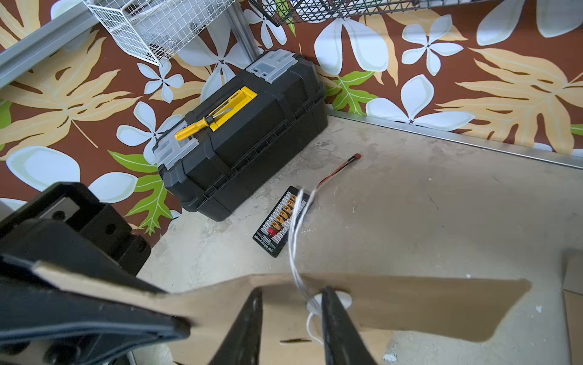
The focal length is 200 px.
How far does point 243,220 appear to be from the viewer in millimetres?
507

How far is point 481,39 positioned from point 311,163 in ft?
1.17

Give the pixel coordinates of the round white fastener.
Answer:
(342, 298)

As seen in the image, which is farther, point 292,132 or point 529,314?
point 292,132

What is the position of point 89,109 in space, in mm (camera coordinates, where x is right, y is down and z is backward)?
(-419, -142, -426)

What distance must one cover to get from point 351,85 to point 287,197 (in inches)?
12.53

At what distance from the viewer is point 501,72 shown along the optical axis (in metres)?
0.33

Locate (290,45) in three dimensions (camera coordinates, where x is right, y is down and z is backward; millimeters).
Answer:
(0, -345, -554)

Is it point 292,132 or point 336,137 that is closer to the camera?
point 292,132

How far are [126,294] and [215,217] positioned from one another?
43.8 cm

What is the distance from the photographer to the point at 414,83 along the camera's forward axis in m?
0.43

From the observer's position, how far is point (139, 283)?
0.304ft

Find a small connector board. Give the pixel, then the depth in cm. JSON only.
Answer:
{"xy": [281, 221], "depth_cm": 44.4}

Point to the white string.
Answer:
[292, 240]

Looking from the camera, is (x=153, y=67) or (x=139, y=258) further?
(x=153, y=67)

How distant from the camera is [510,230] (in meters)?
0.31

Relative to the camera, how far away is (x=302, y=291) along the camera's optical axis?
0.309ft

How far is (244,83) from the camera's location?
1.587 ft

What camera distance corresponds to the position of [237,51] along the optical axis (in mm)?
626

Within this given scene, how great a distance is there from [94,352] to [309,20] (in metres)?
0.55
